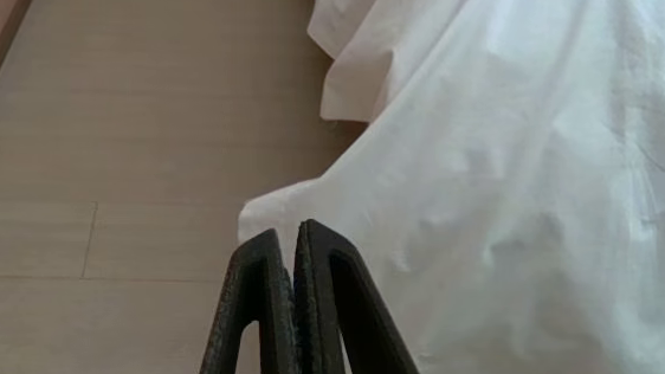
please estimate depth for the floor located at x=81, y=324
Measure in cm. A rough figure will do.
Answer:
I'd say 105 centimeters.
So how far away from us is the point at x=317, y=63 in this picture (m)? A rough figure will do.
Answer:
1.87 meters, roughly.
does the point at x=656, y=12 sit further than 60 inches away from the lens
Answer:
No
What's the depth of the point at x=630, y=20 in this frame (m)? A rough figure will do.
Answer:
I'd say 0.67 meters.
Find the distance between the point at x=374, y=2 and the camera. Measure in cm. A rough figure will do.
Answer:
80 centimeters.
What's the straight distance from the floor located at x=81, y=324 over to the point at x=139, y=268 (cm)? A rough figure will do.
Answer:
Just about 15 centimeters.
